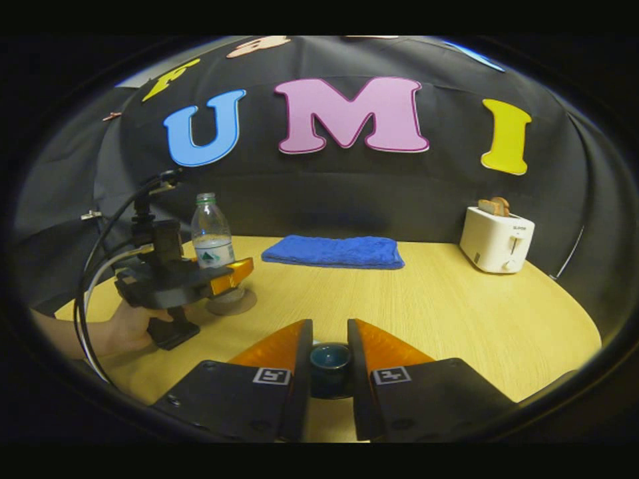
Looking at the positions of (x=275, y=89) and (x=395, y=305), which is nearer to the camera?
(x=395, y=305)

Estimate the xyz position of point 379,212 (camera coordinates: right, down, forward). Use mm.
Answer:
(171, -89, 590)

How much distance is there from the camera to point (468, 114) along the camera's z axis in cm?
37.3

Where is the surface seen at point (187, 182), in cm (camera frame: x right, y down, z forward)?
(-49.4, -24.2, 65.9)

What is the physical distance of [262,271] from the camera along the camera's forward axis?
0.50m

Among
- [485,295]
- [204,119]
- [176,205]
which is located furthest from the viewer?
[176,205]

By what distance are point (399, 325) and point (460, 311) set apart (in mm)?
119

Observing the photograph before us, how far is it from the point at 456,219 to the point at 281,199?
536mm

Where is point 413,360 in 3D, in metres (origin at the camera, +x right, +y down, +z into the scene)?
(0.043, 0.064, 0.078)

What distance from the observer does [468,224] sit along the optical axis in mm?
491

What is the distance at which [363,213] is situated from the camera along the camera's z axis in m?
0.60

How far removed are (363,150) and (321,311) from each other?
45.7cm

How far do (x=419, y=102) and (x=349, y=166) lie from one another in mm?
293

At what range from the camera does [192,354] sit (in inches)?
8.98

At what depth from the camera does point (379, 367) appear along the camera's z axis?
0.248 ft

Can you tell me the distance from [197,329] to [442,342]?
0.38 m

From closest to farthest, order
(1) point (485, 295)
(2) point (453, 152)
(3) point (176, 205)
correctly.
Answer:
(1) point (485, 295), (2) point (453, 152), (3) point (176, 205)

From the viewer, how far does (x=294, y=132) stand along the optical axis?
527 mm

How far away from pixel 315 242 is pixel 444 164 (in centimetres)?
44.3

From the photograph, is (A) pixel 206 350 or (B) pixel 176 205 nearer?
(A) pixel 206 350

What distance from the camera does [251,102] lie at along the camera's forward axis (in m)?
0.50

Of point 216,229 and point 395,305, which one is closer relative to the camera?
point 216,229

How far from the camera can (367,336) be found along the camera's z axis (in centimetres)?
11.2
